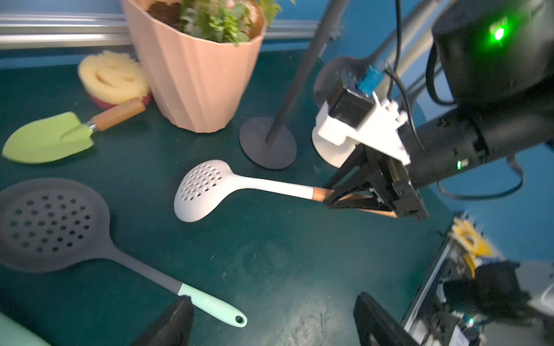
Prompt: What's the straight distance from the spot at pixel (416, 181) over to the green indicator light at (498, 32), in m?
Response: 0.117 m

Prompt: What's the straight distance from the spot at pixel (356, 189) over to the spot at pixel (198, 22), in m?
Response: 0.288 m

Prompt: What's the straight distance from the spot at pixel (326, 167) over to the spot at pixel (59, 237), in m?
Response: 0.470 m

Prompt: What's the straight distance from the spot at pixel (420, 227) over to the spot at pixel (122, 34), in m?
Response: 0.758 m

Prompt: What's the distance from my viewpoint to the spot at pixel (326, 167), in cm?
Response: 47.8 cm

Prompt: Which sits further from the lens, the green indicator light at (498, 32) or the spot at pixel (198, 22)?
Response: The spot at pixel (198, 22)

